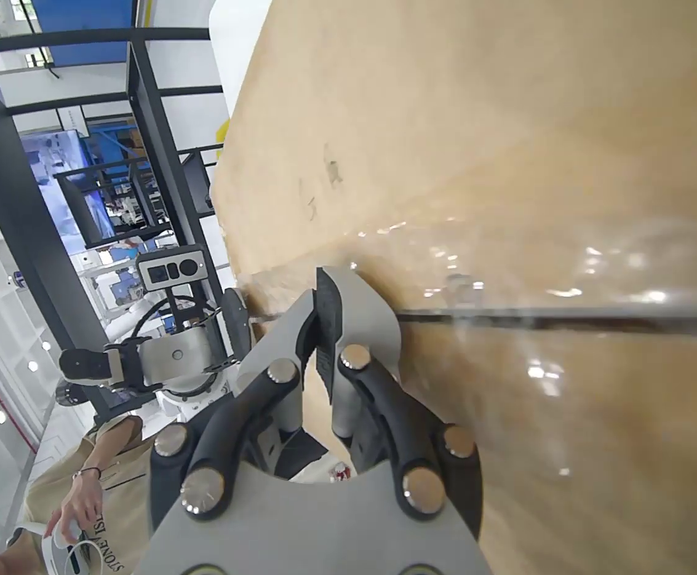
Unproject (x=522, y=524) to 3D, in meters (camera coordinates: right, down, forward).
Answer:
(0.056, 0.076, 0.094)

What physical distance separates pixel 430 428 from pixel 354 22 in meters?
0.109

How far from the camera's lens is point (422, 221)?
0.281ft

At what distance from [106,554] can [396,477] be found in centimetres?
96.2

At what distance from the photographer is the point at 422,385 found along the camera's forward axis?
11.2 cm

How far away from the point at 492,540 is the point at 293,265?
0.468 feet

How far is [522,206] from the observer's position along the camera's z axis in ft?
0.210

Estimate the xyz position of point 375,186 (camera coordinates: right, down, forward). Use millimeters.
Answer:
(9, -32, 94)

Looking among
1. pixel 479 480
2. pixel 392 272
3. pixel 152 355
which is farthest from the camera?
pixel 152 355

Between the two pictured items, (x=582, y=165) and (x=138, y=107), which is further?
(x=138, y=107)

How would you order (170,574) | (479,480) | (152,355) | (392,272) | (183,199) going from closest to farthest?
(170,574) → (479,480) → (392,272) → (152,355) → (183,199)

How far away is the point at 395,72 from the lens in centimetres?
7.3

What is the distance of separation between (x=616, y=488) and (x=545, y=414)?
2.1 centimetres

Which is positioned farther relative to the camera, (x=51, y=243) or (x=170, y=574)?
(x=51, y=243)

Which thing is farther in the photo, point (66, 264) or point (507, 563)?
point (66, 264)

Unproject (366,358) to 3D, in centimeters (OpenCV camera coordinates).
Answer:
(0.5, 2.1, 8.5)

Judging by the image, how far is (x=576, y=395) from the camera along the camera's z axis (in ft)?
0.227

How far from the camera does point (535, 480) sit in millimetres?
85

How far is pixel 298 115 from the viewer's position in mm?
110

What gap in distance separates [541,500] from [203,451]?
0.308 feet

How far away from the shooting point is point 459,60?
0.198ft

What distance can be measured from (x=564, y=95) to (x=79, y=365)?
268 millimetres

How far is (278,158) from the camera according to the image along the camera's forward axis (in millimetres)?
134
